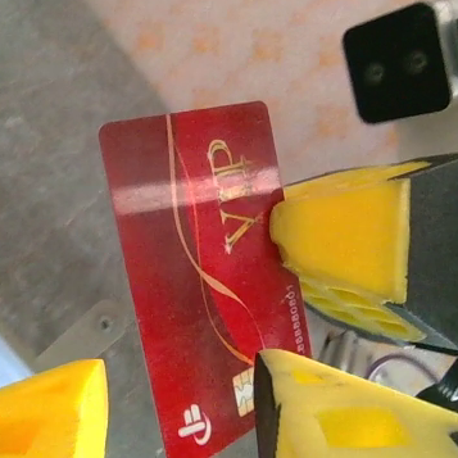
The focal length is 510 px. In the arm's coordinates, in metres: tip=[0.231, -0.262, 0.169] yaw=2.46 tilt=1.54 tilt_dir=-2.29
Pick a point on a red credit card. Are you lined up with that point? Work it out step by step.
Red credit card: pixel (199, 268)
Spot straight below the gripper: below the picture
Gap right in the picture ~ 0.002 m
Gap up in the picture ~ 0.035 m
Picture right, in the arm's axes = (cos(yaw), sin(yaw)) = (cos(2.46), sin(2.46)) = (-0.777, 0.630)
Picture up, in the arm's axes = (-sin(yaw), cos(yaw)) = (-0.630, -0.777)
Move = gap right * picture right + gap up * picture up = 0.002 * (-0.777, 0.630) + 0.035 * (-0.630, -0.777) = (-0.024, -0.026) m
New position = tip + move = (0.231, -0.262) + (-0.024, -0.026) = (0.207, -0.288) m
Distance to move = sqrt((-0.024)**2 + (-0.026)**2) = 0.035 m
Lined up (within 0.02 m)? 0.035 >= 0.02, so no
